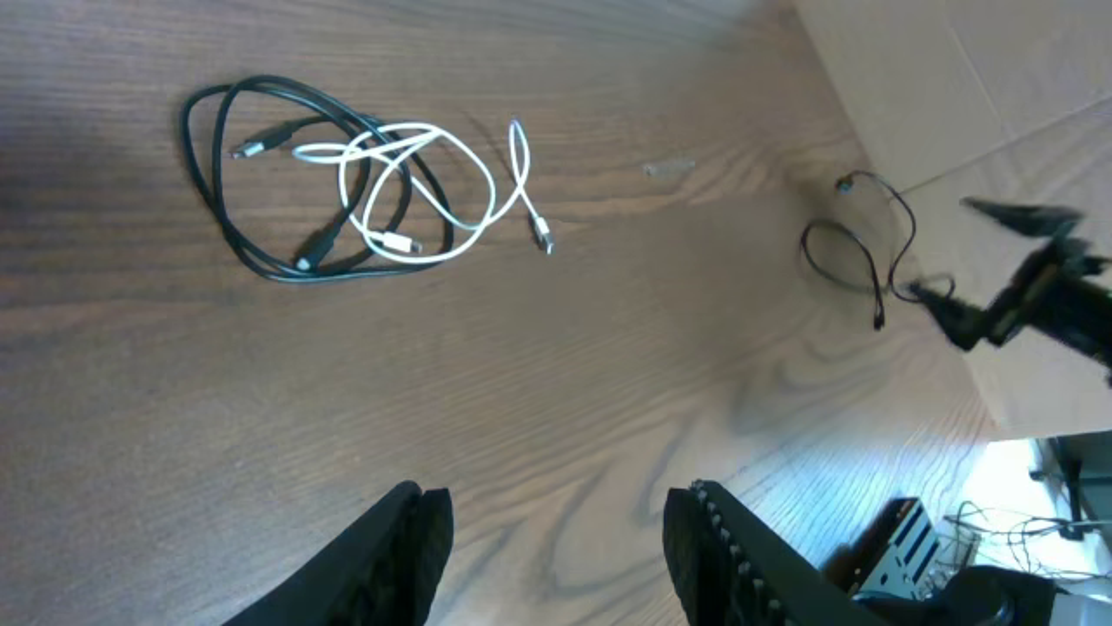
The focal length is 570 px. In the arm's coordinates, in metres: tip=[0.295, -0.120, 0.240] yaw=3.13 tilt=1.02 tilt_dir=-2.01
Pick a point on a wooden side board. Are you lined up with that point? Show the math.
Wooden side board: at (581, 376)
Where the gripper would land if lowered vertically: (277, 547)
Error right in the picture ≈ 0.188 m
Error up in the picture ≈ 0.125 m
Picture right, in the arm's axes = (cos(yaw), sin(yaw)) = (cos(3.13), sin(3.13)) = (-1.000, 0.012)
Picture up, in the arm's axes = (-sin(yaw), cos(yaw)) = (-0.012, -1.000)
Move = error right · picture right + error up · picture up = 0.188 · (-1.000, 0.012) + 0.125 · (-0.012, -1.000) = (-0.190, -0.123) m
New position = tip + move = (0.295, -0.120) + (-0.190, -0.123) = (0.105, -0.243) m
Length of the move = √((-0.190)² + (-0.123)²) = 0.226 m
Lined up (within 0.02 m)? 0.226 ≥ 0.02, so no
